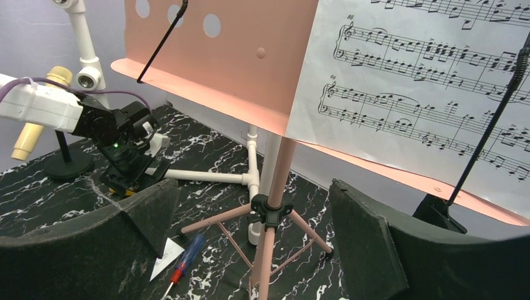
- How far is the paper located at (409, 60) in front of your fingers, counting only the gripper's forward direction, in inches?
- Something like 3 inches.
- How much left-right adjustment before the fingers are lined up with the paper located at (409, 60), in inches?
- 4 inches right.
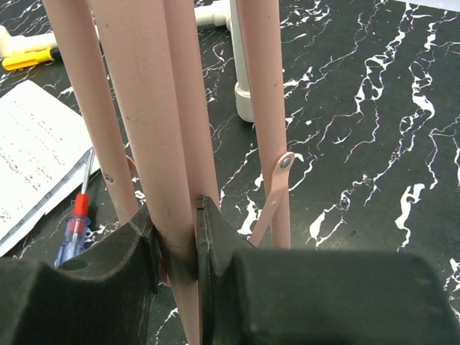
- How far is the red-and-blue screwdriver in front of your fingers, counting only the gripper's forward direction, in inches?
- Something like 3 inches.
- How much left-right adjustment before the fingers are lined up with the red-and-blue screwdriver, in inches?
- 4 inches left.
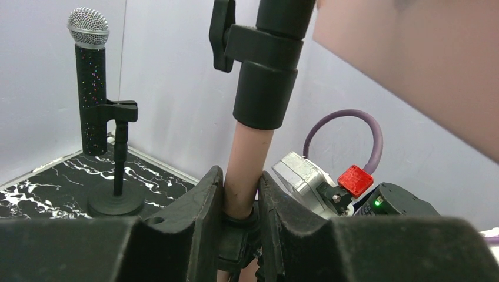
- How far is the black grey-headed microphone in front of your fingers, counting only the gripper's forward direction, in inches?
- Something like 10 inches.
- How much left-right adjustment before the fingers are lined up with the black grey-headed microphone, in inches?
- 8 inches left.
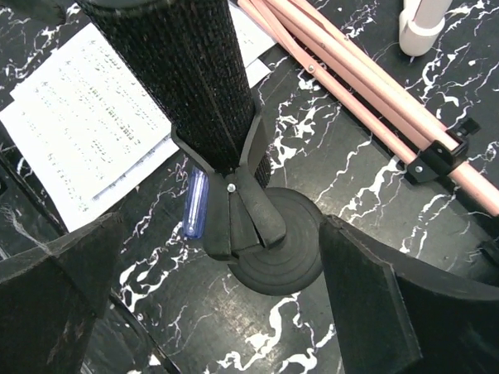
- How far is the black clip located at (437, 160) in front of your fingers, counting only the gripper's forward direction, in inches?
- Something like 5 inches.
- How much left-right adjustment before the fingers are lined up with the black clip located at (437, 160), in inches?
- 8 inches right.
